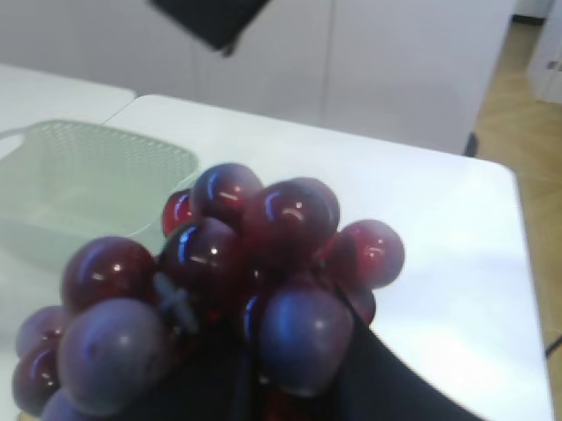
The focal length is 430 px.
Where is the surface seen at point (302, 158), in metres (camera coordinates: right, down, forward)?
(0.030, -0.074, 0.620)

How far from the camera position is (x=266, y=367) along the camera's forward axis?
0.084 meters

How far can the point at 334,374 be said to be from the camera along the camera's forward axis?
3.20 inches

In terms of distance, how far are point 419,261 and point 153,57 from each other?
0.824m

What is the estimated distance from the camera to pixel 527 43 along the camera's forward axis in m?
2.936

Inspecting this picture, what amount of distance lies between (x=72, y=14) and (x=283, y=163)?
2.426 feet

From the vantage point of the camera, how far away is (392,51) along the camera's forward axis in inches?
35.62

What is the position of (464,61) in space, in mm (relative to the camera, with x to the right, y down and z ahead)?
(375, -306, 888)

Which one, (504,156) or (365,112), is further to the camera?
(504,156)

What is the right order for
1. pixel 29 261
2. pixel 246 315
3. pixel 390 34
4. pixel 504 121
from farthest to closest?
pixel 504 121
pixel 390 34
pixel 29 261
pixel 246 315

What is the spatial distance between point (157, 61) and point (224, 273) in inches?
40.98

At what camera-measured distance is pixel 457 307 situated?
0.435 meters

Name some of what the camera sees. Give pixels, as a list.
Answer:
- berries (264, 254)

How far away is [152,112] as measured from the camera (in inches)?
27.55

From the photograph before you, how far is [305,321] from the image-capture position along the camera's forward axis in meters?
0.084

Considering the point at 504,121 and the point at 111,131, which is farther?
the point at 504,121

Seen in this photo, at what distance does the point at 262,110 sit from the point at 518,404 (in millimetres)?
850

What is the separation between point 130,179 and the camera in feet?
1.661
